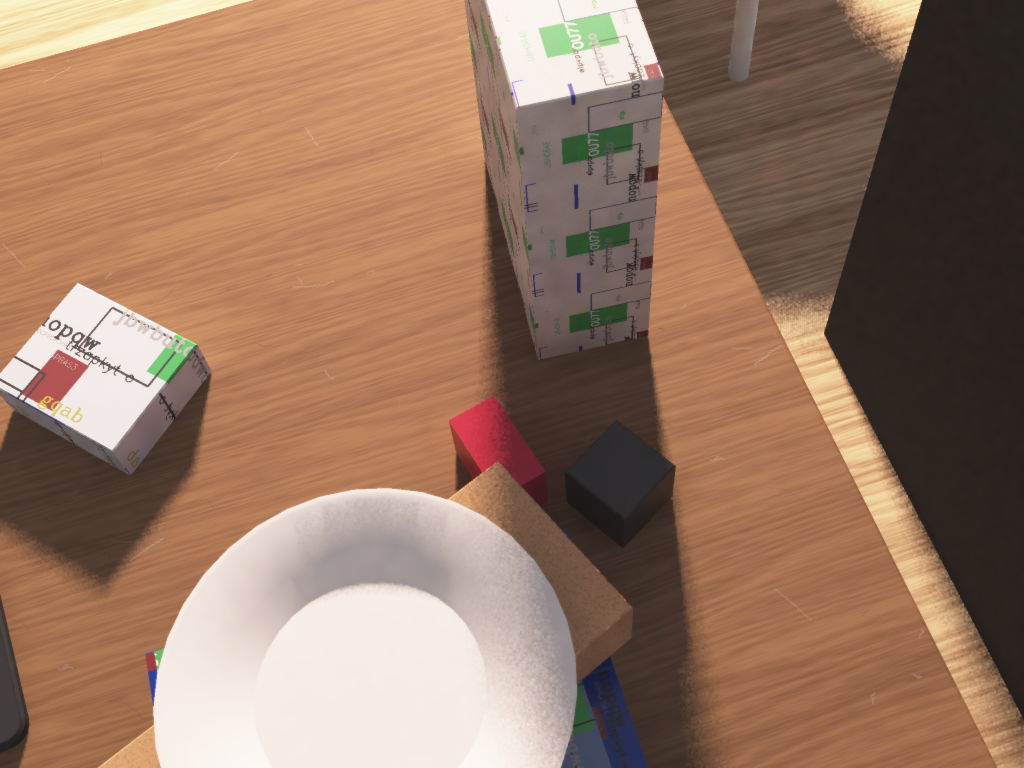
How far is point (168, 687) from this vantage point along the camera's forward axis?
519 mm

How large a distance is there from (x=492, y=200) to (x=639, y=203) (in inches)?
6.98

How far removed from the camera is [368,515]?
553 millimetres

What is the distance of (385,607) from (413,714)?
0.048 metres

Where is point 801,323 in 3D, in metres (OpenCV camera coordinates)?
(0.355, -0.074, 1.570)

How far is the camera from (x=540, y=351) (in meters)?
0.695

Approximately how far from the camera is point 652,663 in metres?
0.618

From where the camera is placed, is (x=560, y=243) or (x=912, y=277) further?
(x=912, y=277)

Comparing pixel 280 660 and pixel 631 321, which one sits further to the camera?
pixel 631 321

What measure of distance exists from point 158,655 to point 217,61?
408 mm

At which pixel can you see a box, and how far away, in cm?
(572, 160), 55.8 cm

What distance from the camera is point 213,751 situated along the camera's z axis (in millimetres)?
511

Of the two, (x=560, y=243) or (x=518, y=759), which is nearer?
(x=518, y=759)

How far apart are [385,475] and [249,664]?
6.41 inches

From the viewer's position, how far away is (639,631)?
2.054ft

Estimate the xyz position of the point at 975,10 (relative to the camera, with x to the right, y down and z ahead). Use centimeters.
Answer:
(36.4, -29.3, 100.5)

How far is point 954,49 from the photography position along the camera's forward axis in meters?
1.054

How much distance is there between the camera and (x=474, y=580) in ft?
1.773
